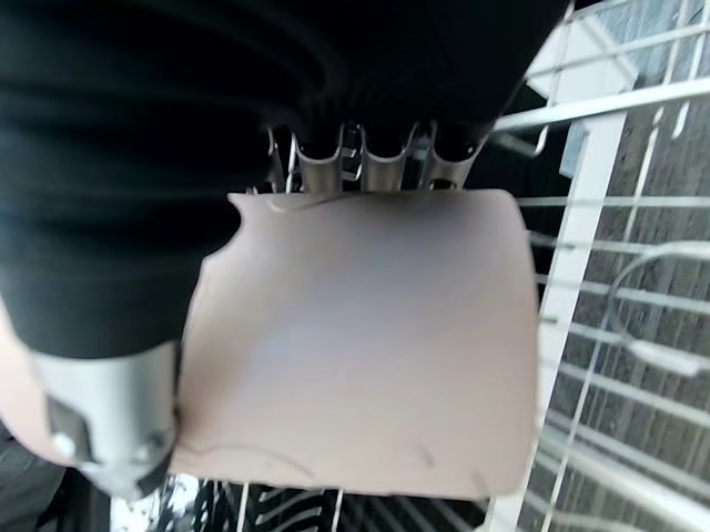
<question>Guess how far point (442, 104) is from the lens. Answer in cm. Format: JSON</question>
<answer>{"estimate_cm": 6.5}</answer>
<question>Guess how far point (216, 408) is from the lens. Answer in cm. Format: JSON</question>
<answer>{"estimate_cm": 8.9}</answer>
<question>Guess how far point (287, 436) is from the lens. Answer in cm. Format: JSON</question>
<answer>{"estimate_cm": 8.7}</answer>
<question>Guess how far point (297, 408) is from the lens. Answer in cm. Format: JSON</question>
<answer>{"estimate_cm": 8.6}</answer>
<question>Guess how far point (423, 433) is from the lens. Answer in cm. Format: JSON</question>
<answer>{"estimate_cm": 8.4}</answer>
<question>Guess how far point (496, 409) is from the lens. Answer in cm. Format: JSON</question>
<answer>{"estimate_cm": 8.4}</answer>
